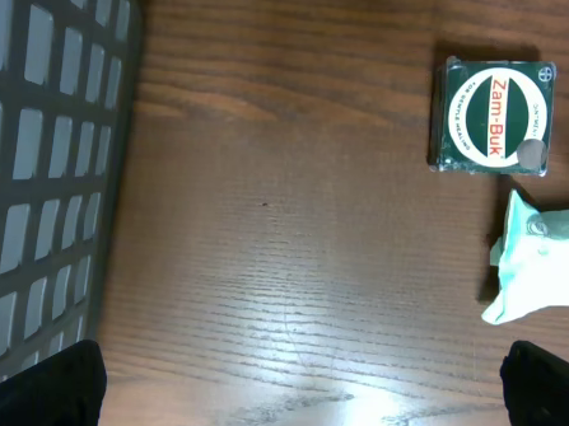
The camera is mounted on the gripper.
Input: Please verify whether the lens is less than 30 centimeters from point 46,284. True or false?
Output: True.
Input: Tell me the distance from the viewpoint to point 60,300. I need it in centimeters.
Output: 21.6 centimeters.
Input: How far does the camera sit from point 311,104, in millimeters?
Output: 264 millimeters.
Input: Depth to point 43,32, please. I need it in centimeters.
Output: 16.1 centimeters.
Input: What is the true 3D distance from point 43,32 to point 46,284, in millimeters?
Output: 111 millimeters.
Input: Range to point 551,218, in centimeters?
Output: 23.8 centimeters.
